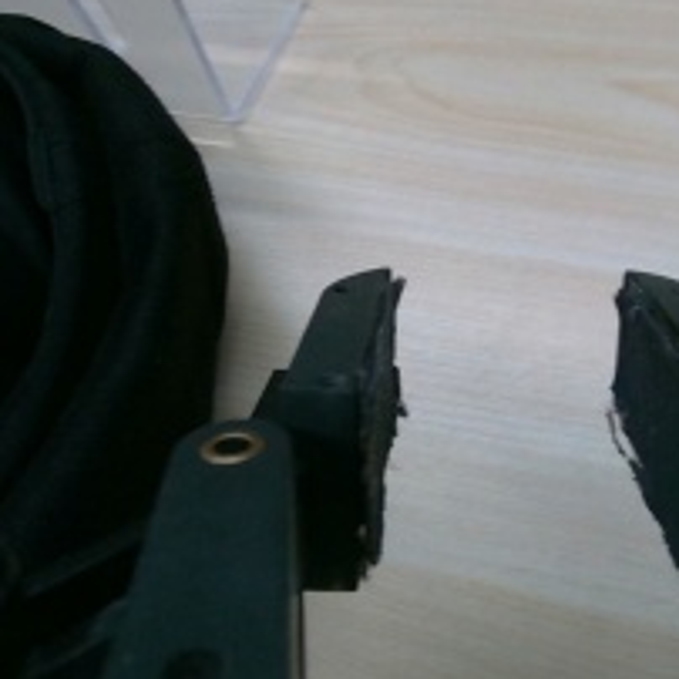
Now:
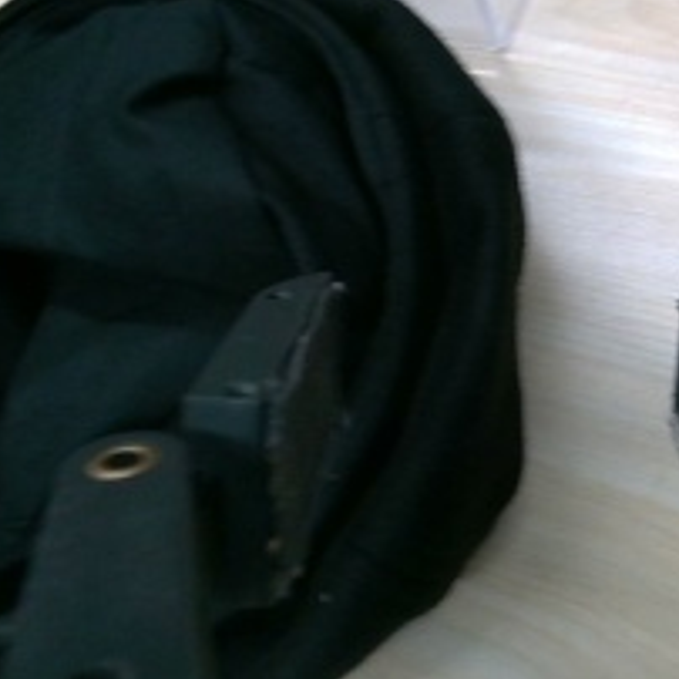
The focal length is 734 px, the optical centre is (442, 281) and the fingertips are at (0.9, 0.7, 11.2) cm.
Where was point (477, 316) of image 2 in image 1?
[136, 326]
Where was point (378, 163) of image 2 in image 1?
[51, 188]
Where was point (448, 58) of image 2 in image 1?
[147, 96]
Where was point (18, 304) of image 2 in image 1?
out of view
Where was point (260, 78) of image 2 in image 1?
out of view
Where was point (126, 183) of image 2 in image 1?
out of view
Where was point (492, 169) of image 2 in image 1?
[171, 189]
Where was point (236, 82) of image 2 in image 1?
out of view
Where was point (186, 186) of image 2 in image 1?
out of view
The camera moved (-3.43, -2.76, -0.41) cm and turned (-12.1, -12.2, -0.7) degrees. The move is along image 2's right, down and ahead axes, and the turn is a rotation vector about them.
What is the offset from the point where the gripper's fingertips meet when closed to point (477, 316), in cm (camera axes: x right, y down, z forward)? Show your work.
Same point in image 1: (136, 326)
Lens distortion: small
Without the rotation = (136, 326) rotated by (12.1, 12.2, 0.7) degrees = (306, 169)
Disparity in x = 306 - 477 = -171 px
Pixels from centre = 306 - 442 = -136 px
Depth = (focal length × move right - pixels from centre × move ahead) / disparity = (734 × (-3.43) - (-136) × (-0.41)) / (-171) = (-2517.62 - 55.76) / (-171) = -2573.38 / (-171) = 15.0 cm
Right of the camera = (x - centre x) × depth / focal length = (477 - 442) × 15.0 / 734 = 0.7 cm
Down from the camera = (y - centre y) × depth / focal length = (316 - 281) × 15.0 / 734 = 0.7 cm
Offset = (right, down, depth) - fingertips = (0.7, 0.7, 15.0) - (0.9, 0.7, 11.2) = (-0.2, 0.0, 3.8) cm
Would closing now pinch that exact spot? no
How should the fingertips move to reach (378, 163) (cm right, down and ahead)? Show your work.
Same point in image 1: (51, 188)
Lens distortion: small
Without the rotation = (51, 188) rotated by (12.1, 12.2, 0.7) degrees = (223, 35)
Disparity in x = 223 - 378 = -155 px
Pixels from centre = 223 - 442 = -219 px
Depth = (focal length × move right - pixels from centre × move ahead) / disparity = (734 × (-3.43) - (-219) × (-0.41)) / (-155) = (-2517.62 - 89.79) / (-155) = -2607.41 / (-155) = 16.8 cm
Right of the camera = (x - centre x) × depth / focal length = (378 - 442) × 16.8 / 734 = -1.5 cm
Down from the camera = (y - centre y) × depth / focal length = (163 - 281) × 16.8 / 734 = -2.7 cm
Offset = (right, down, depth) - fingertips = (-1.5, -2.7, 16.8) - (0.9, 0.7, 11.2) = (-2.4, -3.4, 5.6) cm
Would closing now pinch that exact spot? no
